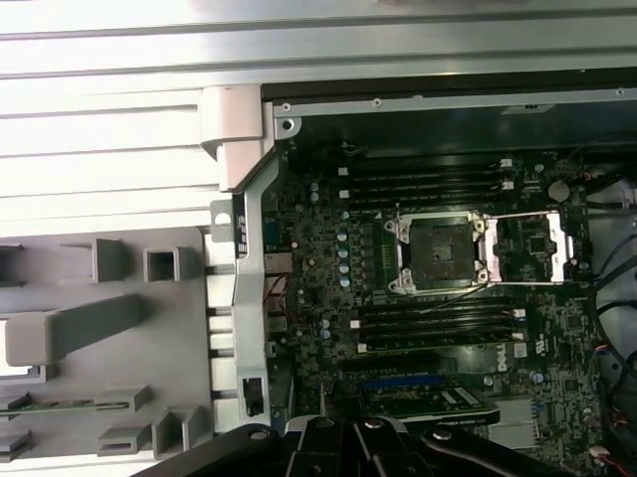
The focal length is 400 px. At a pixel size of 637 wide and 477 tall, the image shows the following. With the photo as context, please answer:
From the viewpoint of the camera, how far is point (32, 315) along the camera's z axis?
0.236 metres

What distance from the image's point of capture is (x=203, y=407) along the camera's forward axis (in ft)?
1.216

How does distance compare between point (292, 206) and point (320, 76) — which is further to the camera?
point (320, 76)

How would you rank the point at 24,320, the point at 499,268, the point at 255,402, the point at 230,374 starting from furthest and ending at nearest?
the point at 230,374, the point at 499,268, the point at 24,320, the point at 255,402

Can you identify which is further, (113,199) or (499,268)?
(113,199)

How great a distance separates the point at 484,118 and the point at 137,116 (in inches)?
12.34

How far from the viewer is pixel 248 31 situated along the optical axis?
0.387m

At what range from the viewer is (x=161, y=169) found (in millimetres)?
382

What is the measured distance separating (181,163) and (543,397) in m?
0.407

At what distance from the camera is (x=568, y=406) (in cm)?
36.3

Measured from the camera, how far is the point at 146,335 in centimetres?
37.1

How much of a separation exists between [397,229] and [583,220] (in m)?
0.179

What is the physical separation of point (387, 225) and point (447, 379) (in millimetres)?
150

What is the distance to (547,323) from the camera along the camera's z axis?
0.365 meters

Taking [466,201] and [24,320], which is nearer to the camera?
[24,320]

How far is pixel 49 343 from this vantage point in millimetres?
233

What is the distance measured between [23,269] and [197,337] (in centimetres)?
17.7

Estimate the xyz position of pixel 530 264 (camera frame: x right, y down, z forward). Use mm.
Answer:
(200, 21, 367)

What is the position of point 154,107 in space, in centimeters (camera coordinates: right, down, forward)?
(-15.8, -13.2, 38.3)

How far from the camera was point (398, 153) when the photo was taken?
36.1 cm

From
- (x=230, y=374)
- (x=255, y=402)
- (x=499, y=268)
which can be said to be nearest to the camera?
(x=255, y=402)

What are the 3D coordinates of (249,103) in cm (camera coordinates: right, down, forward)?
(-3.6, -7.5, 21.2)

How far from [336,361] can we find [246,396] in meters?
0.162
